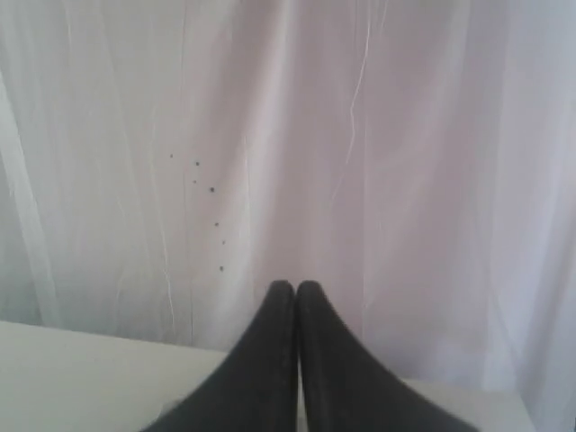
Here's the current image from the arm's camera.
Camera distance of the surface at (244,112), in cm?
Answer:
88.3 cm.
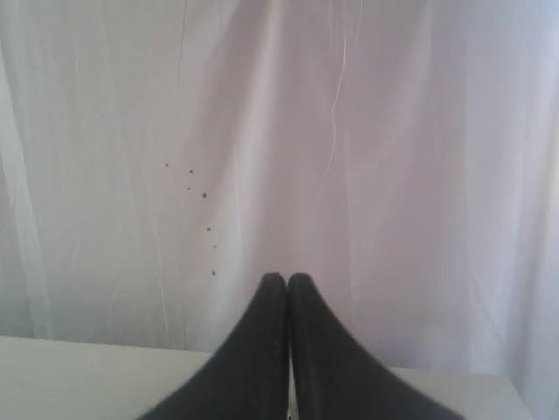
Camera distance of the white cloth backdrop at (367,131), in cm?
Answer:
88.2 cm.
